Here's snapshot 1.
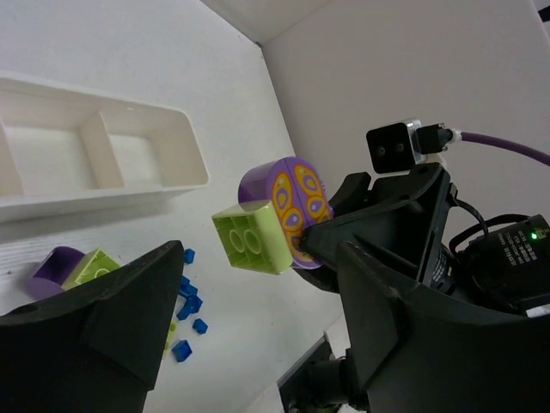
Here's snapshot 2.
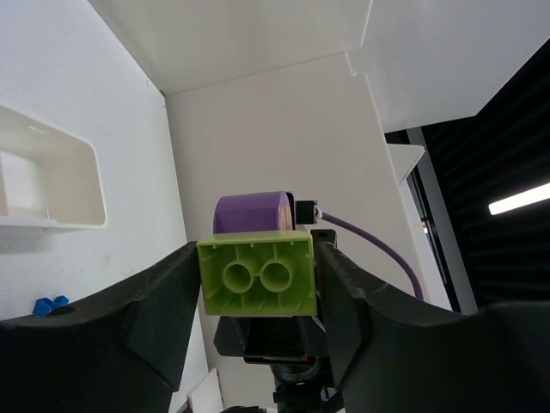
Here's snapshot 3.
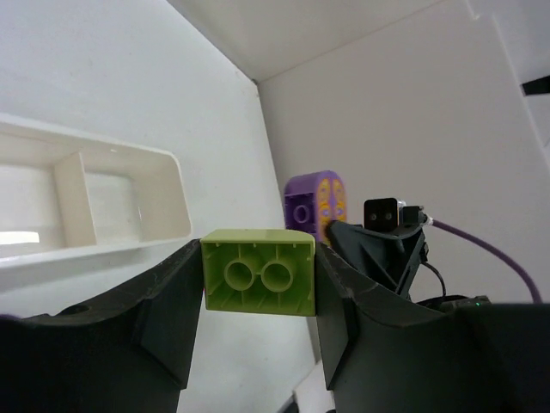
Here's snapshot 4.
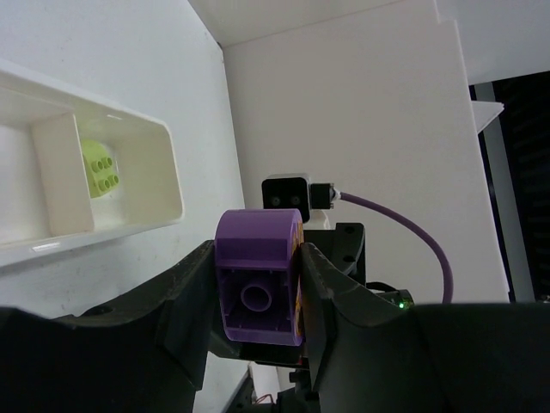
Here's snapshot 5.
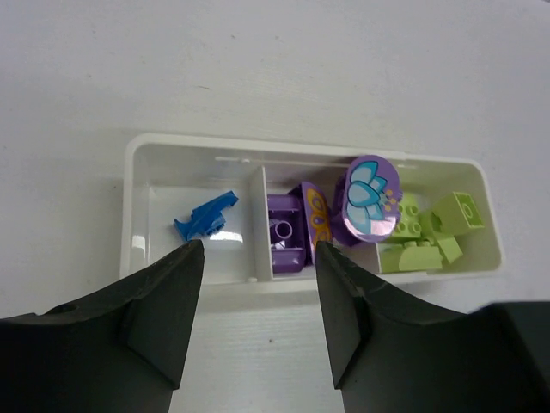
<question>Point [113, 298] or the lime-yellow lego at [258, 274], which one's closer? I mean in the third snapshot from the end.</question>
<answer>Point [113, 298].</answer>
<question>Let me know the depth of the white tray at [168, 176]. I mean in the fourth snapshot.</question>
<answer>About 33.1 cm.</answer>
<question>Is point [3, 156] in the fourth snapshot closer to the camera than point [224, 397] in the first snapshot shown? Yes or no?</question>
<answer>Yes.</answer>
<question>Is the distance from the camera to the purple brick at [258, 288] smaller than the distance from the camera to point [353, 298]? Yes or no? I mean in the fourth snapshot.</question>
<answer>No.</answer>
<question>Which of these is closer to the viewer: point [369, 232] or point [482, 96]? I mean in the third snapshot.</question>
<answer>Point [369, 232].</answer>
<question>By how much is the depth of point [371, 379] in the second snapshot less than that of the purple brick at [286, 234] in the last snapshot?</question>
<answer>18.0 cm.</answer>
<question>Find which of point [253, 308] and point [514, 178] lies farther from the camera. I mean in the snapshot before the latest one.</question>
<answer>Point [514, 178].</answer>
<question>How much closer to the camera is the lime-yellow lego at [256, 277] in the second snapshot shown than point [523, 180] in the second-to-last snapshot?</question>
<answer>308.4 cm.</answer>
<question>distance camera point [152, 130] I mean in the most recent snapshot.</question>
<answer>About 26.7 cm.</answer>
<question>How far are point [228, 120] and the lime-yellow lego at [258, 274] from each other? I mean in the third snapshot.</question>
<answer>About 56.8 cm.</answer>
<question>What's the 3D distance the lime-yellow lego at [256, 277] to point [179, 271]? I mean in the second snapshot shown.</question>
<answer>About 3.3 cm.</answer>
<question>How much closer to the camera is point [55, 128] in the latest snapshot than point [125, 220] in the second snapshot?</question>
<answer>28.6 cm.</answer>
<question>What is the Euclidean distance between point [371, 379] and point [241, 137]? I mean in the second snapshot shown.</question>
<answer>About 85.2 cm.</answer>
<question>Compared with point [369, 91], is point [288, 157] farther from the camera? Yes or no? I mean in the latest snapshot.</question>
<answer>No.</answer>
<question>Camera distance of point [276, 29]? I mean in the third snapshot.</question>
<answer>About 71.9 cm.</answer>
